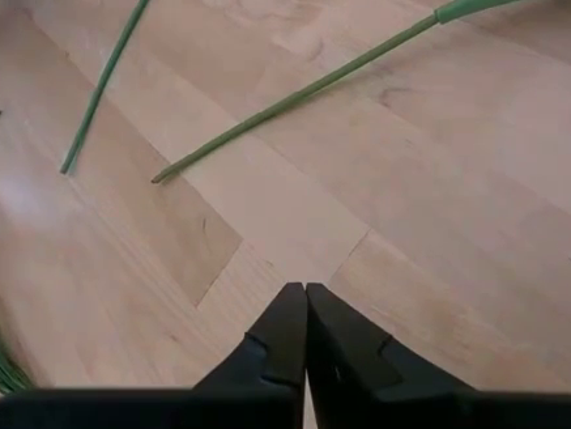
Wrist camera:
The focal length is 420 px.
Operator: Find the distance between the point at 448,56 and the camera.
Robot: approximately 0.190 metres
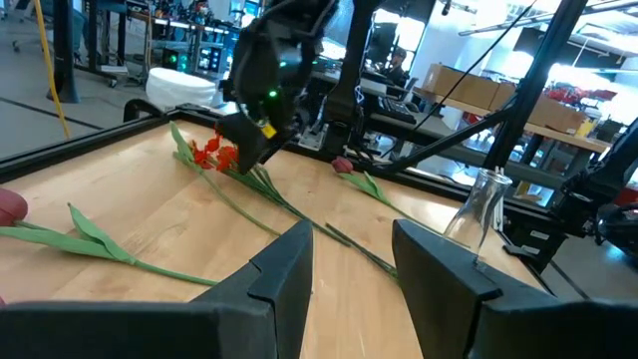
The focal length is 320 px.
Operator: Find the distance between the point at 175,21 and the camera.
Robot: approximately 4.435 metres
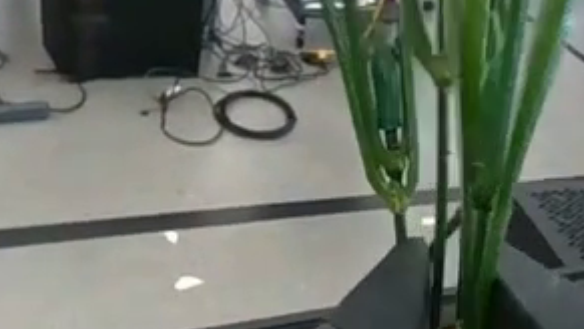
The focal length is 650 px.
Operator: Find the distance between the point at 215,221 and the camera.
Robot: approximately 1.806 metres
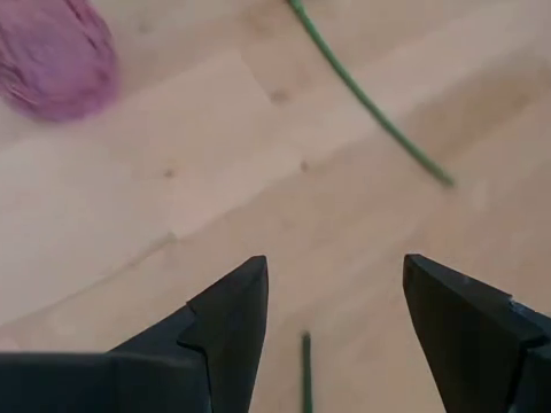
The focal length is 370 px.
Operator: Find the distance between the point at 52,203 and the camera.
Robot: approximately 0.212 metres
